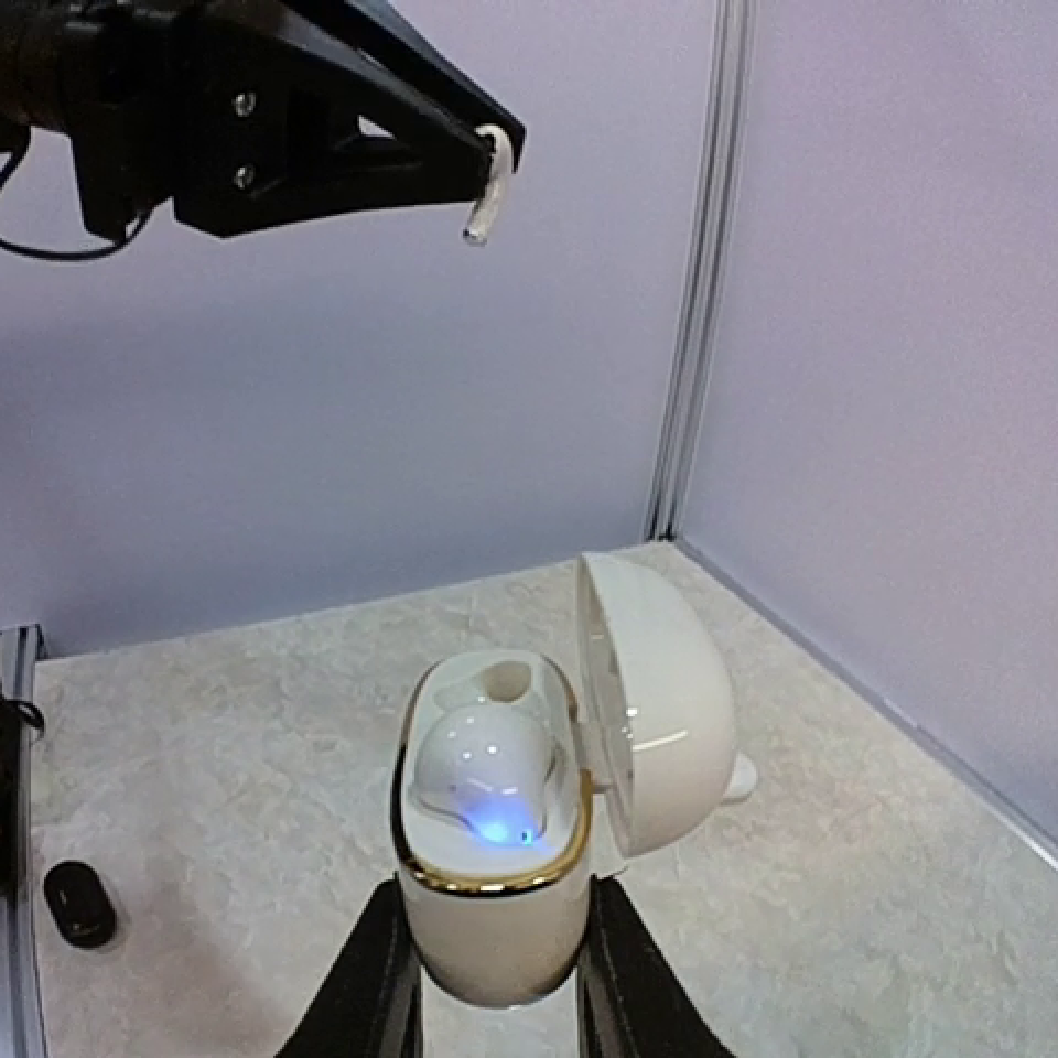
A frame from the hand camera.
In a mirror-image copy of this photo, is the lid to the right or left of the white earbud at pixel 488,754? Left
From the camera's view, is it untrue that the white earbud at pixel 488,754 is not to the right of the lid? No
